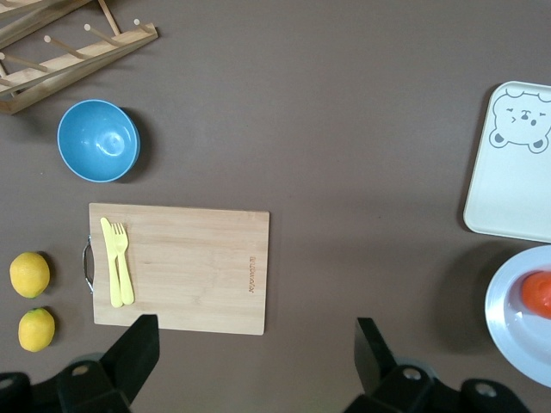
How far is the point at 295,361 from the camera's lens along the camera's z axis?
65.3 centimetres

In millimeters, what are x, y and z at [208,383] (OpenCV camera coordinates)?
(-139, 347, 664)

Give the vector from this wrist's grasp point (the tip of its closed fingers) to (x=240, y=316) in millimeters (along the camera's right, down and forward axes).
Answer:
(-61, 138, 465)

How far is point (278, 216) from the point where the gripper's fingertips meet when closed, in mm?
450

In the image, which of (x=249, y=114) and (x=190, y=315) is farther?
(x=190, y=315)

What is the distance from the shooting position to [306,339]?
64.5 centimetres

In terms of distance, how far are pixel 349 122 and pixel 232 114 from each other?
0.680ft

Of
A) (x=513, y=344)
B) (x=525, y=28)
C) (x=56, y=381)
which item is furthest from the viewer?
(x=513, y=344)

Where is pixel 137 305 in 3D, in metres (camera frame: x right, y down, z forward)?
(-0.267, 0.180, 0.630)

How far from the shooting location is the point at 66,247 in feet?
2.058

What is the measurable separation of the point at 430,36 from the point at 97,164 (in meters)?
0.612

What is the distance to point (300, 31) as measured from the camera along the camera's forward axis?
1.843ft

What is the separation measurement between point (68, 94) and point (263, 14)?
36.9 centimetres

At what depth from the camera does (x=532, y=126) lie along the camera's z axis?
576mm

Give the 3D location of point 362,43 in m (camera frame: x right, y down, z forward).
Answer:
(0.142, -0.283, 0.563)

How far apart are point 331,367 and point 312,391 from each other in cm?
6.2

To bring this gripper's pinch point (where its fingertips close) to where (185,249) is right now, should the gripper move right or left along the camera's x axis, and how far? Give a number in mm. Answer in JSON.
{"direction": "left", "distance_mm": 159}

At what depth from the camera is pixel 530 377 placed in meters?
0.607

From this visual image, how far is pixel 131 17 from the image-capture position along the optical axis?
0.564 meters

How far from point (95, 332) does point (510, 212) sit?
817mm

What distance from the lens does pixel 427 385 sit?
3.92 inches

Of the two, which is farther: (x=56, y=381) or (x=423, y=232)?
(x=423, y=232)

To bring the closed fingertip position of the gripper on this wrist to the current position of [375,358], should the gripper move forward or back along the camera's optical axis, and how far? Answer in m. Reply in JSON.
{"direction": "back", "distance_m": 0.047}

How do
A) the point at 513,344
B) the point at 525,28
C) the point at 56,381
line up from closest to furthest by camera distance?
the point at 56,381, the point at 525,28, the point at 513,344

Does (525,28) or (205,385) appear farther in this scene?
(205,385)

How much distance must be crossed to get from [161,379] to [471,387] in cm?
69.9

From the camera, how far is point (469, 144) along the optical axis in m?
0.586
